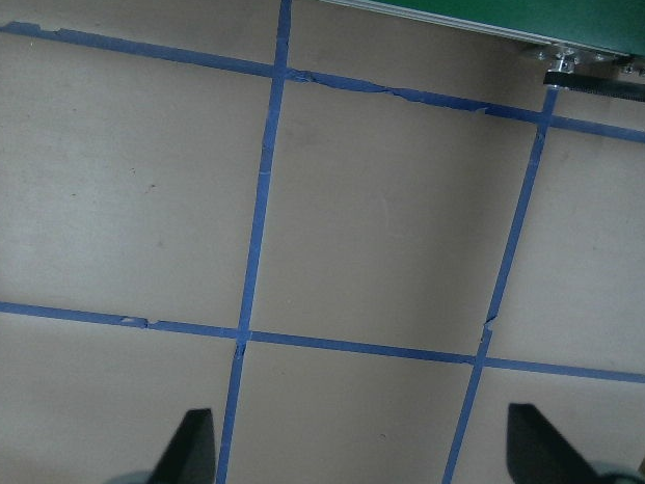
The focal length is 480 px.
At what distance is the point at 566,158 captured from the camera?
1.446 ft

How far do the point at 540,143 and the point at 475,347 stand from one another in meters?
0.207

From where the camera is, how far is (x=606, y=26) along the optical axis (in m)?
0.346

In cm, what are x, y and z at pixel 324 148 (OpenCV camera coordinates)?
(0.2, -8.2, 42.1)

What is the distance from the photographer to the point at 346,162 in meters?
0.426

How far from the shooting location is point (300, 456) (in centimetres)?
50.3

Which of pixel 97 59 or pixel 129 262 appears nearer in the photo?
pixel 97 59

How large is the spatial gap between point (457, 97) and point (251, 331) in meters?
0.285

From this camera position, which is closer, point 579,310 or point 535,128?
point 535,128

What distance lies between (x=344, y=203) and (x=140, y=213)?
18.0 cm

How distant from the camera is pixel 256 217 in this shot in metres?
0.432

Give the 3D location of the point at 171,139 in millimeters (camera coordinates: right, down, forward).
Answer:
(-128, -87, 409)

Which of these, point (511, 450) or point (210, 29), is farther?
point (210, 29)

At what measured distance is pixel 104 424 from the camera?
47.6cm

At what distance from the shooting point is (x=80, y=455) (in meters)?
0.483

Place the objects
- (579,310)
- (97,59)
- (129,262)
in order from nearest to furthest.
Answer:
(97,59), (129,262), (579,310)

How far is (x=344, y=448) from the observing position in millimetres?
505

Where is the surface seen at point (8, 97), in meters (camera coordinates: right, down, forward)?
(-0.256, -0.118, 0.390)

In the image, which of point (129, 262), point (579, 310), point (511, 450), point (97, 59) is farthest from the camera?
point (579, 310)

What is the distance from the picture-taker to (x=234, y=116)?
408 mm

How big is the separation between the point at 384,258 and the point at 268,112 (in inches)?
6.65

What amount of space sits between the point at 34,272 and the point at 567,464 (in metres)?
0.449

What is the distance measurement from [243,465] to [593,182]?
0.447 m
